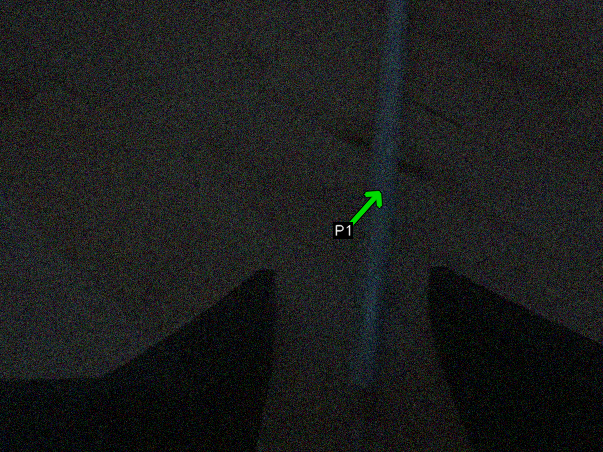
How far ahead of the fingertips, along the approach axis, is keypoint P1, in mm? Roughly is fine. 20
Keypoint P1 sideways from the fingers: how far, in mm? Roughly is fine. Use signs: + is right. +8
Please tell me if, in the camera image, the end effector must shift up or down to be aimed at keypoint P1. up
